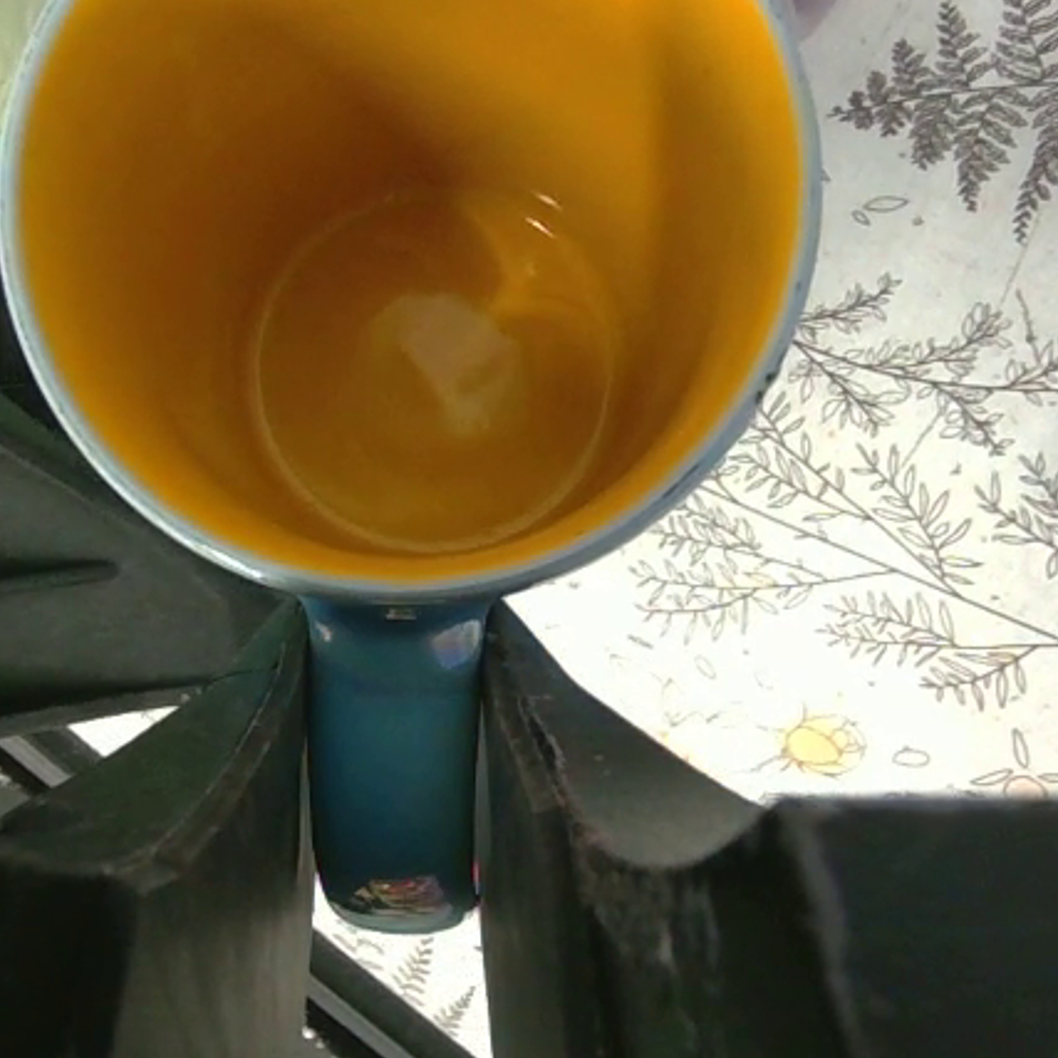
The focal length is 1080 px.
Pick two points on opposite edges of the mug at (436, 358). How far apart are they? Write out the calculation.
Actual size ~ 7.8 cm
Edges: (10, 117), (681, 497)
Apparent size = sqrt((681 - 10)**2 + (497 - 117)**2) = 771 px
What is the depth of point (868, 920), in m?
0.03
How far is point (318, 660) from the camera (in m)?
0.12
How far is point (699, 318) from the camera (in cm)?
12.7
